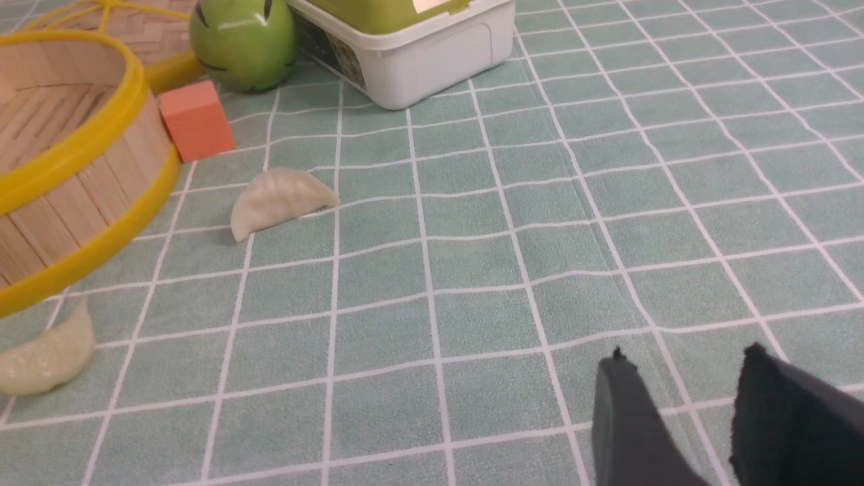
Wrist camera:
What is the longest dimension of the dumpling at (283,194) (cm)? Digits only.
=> 5.1
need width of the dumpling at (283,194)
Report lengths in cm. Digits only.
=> 3.0
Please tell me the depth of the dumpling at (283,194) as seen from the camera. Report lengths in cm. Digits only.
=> 34.3
